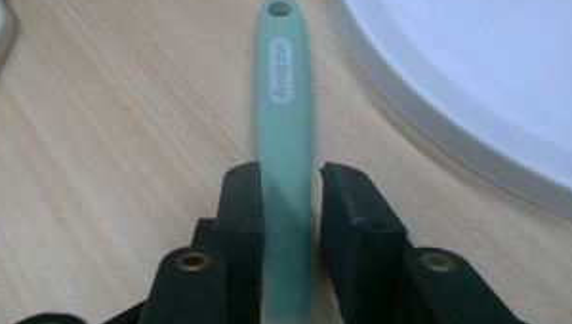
is the surface at [79, 250] further away than 5cm from cam
Yes or no? yes
is the surface at [420, 23] further away than 20cm from cam
Yes or no? no
is the surface at [102, 126] further away than 20cm from cam
Yes or no? no
is the surface at [418, 132] further away than 30cm from cam
Yes or no? no
is the surface at [252, 204] further away than 10cm from cam
Yes or no? no
